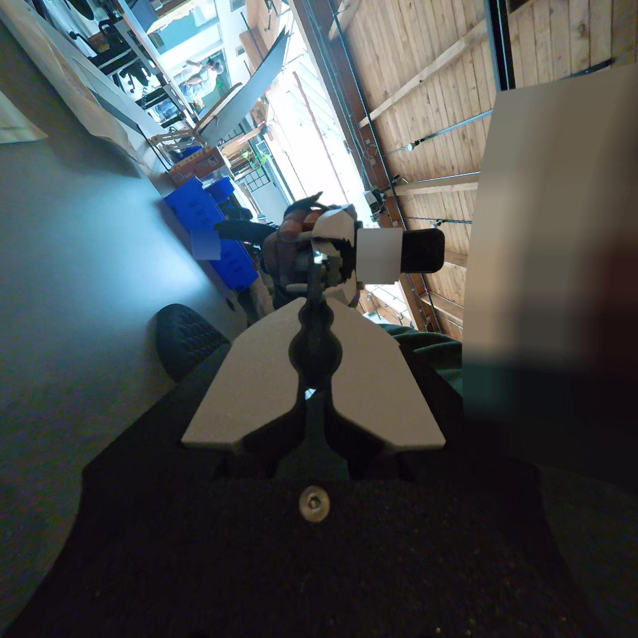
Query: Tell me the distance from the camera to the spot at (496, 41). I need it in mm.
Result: Approximately 1939 mm.
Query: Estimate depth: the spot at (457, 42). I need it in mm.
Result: Approximately 2489 mm.
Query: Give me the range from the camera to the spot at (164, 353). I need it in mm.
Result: Approximately 267 mm.
